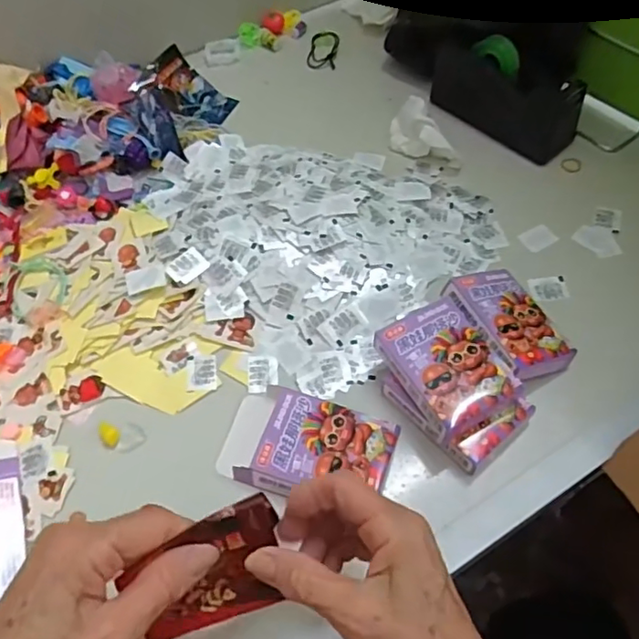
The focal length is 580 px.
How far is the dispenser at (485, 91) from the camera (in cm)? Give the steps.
Endpoints: (384, 46), (581, 46)
Real span ~ 20.0 cm
Apparent span = 581 - 384 = 197 px
Depth = focal length * real span / apparent span = 580 * 20.0 / 197 = 58.9 cm
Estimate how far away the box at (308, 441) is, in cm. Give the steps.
Endpoints: (230, 428), (388, 475)
Real span ~ 11.7 cm
Apparent span = sqrt((388 - 230)**2 + (475 - 428)**2) = 165 px
Depth = focal length * real span / apparent span = 580 * 11.7 / 165 = 41.1 cm
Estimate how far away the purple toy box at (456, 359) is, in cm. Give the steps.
Endpoints: (409, 312), (487, 418)
Real span ~ 9.5 cm
Apparent span = sqrt((487 - 409)**2 + (418 - 312)**2) = 132 px
Depth = focal length * real span / apparent span = 580 * 9.5 / 132 = 41.7 cm
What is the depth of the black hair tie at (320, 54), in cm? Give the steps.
Endpoints: (320, 32), (320, 69)
Real span ~ 4.4 cm
Apparent span = 69 - 32 = 37 px
Depth = focal length * real span / apparent span = 580 * 4.4 / 37 = 69.0 cm
